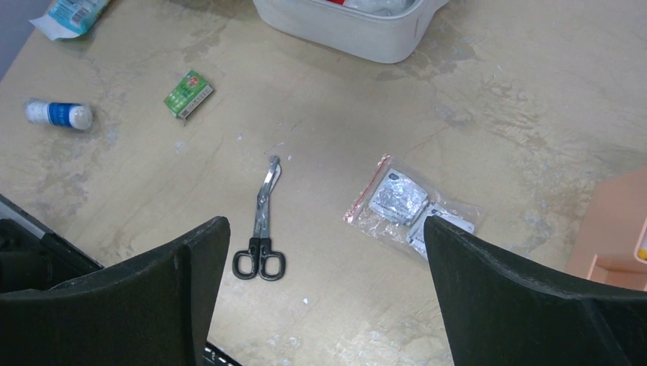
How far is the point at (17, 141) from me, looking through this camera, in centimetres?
48.0 cm
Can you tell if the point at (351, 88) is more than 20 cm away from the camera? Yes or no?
yes
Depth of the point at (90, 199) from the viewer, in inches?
17.3 in
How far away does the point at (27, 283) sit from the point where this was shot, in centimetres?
38.2 cm
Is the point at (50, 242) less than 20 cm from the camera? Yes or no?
no
